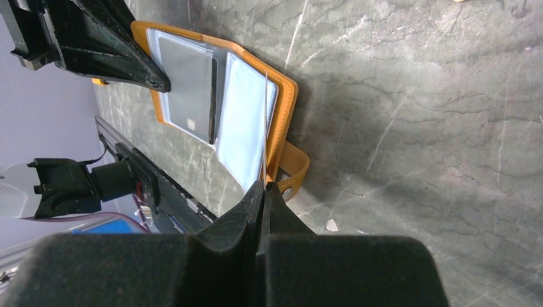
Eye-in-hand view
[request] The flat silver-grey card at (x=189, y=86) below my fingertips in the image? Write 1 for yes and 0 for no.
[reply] 0
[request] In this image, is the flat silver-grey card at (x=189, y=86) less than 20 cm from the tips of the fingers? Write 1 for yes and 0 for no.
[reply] 1
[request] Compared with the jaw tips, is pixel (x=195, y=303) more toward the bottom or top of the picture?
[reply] bottom
